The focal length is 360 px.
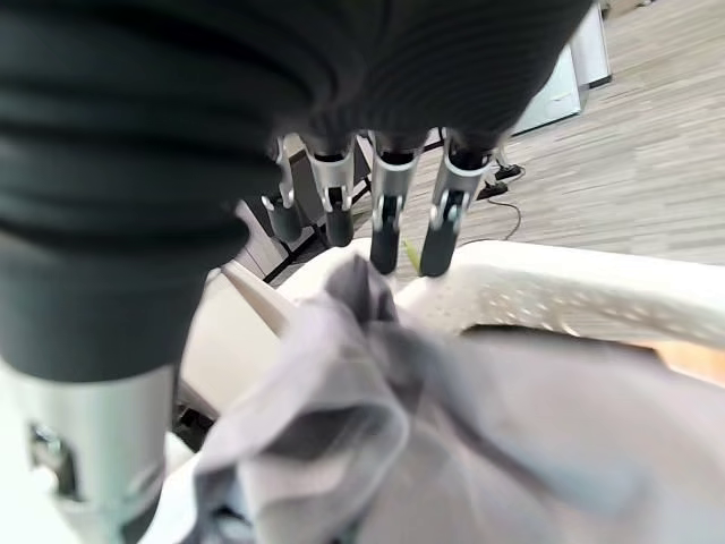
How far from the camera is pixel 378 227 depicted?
0.155 m

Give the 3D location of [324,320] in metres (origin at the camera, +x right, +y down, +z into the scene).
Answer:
(-0.008, 0.011, 0.131)

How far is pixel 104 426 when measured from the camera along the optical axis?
2.47 inches

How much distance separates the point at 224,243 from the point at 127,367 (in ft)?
0.089

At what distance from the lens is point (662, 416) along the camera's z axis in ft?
0.573

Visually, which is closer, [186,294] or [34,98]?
[34,98]

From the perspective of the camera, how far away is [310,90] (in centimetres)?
6.1

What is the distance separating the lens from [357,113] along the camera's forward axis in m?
0.080

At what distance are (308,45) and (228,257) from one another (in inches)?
1.43

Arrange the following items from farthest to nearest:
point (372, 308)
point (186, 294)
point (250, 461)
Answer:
1. point (372, 308)
2. point (250, 461)
3. point (186, 294)

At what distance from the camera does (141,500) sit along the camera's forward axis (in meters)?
0.076

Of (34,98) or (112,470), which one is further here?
(112,470)

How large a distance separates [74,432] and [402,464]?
0.117m

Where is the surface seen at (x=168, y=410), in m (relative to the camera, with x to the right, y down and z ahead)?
(-0.036, 0.025, 0.074)

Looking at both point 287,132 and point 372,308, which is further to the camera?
point 372,308

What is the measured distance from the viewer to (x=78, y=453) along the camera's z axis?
6.3 cm

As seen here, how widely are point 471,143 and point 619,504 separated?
0.554 ft

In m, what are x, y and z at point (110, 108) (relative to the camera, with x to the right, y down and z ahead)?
(-0.028, -0.022, 0.043)

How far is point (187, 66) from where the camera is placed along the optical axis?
0.044 metres

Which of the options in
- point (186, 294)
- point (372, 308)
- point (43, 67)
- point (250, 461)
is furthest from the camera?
point (372, 308)

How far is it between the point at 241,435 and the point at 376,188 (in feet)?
0.335

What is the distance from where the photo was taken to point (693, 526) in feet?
0.472
